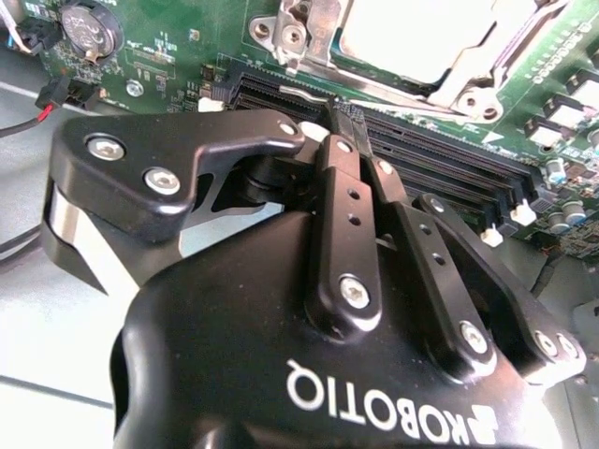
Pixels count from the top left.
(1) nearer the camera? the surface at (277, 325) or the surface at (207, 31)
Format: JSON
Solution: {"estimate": "surface at (277, 325)"}
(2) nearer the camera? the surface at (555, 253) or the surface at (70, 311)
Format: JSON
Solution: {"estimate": "surface at (70, 311)"}
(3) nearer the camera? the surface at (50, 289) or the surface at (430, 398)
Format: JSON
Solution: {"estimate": "surface at (430, 398)"}
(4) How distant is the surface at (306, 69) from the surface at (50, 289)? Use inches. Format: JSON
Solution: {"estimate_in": 4.8}
